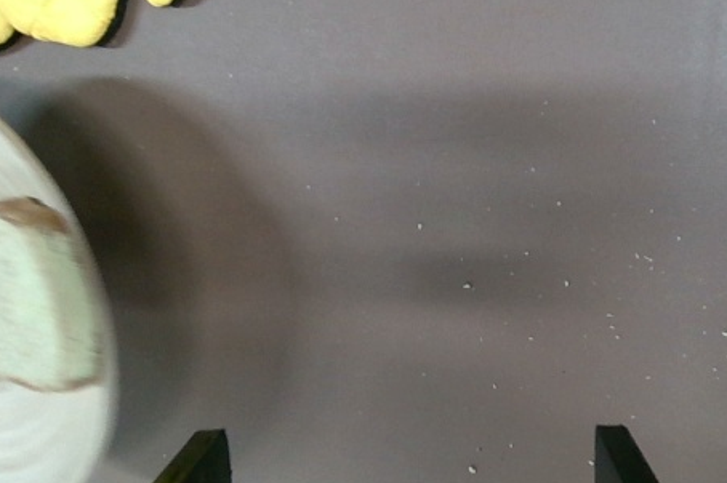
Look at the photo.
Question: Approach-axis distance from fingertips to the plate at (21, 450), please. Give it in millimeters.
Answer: 240 millimeters.

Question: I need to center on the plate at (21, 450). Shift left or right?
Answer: Left.

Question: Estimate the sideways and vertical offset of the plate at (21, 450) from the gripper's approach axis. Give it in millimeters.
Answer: Left by 279 millimeters / down by 129 millimeters.

